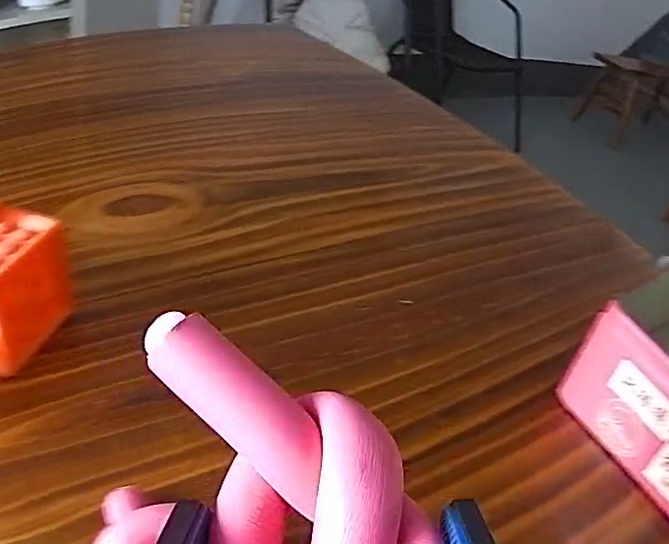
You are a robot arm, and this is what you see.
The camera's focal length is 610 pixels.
Point (606, 179) is it farther from camera than point (63, 121)?
A: No
B: Yes
B

Depth comparison between point (135, 336) and point (461, 112): which is farther?
A: point (135, 336)
B: point (461, 112)
B

Which is the closer of the two, point (30, 22) or point (112, 8)?
A: point (30, 22)
B: point (112, 8)
A

Point (461, 112) is how far from point (112, 8)?
A: 1.60 metres
B: 1.03 metres
A

distance point (135, 336) and point (63, 121)
A: 0.28 metres
B: 0.19 metres
A

